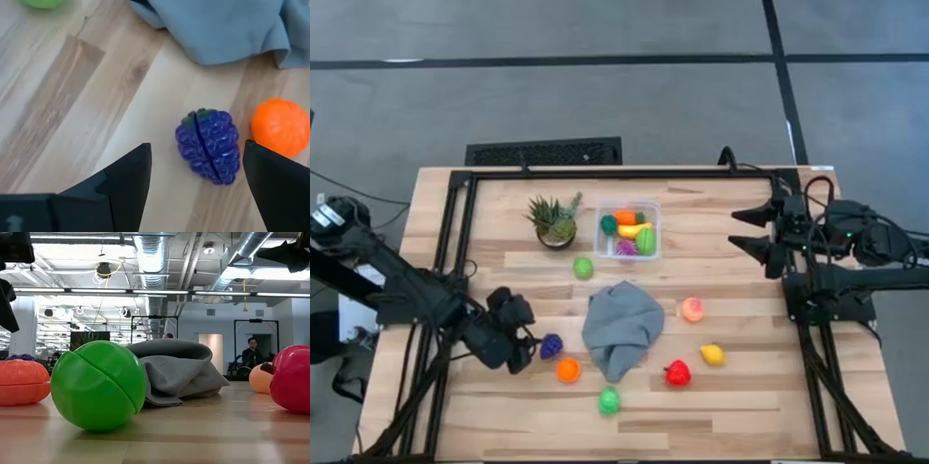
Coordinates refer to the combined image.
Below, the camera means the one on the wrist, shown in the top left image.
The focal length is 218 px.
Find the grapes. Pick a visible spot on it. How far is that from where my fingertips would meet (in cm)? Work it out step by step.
Where the fingertips would meet: pixel (196, 151), depth ≈ 11.0 cm
Grapes: pixel (208, 146), depth ≈ 15.6 cm
Ahead = object depth - fingertip depth = 15.6 - 11.0 = 4.6 cm
Right of the fingertips ≈ 1.4 cm
Down from the fingertips ≈ 0.5 cm
Total distance = √(ahead² + right² + down²) = √(4.6² + 1.4² + 0.5²) = 4.8 cm
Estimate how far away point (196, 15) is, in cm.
19.9
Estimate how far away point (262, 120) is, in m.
0.185
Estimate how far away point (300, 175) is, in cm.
6.8
